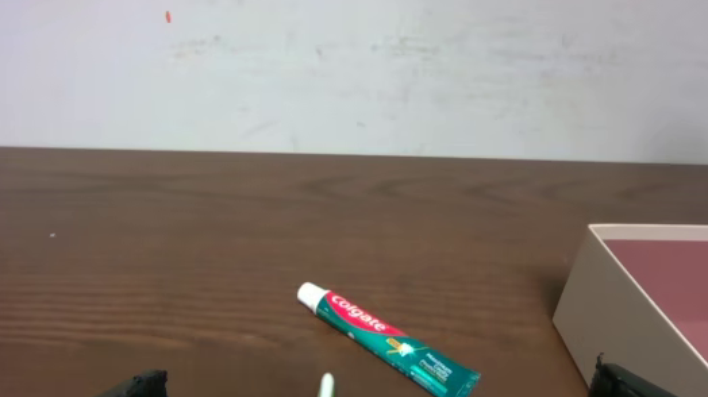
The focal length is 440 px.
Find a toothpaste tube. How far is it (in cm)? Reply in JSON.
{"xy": [426, 366], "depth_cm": 28.9}
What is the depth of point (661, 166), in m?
0.628
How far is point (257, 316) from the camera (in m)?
0.339
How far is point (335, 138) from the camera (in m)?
0.593
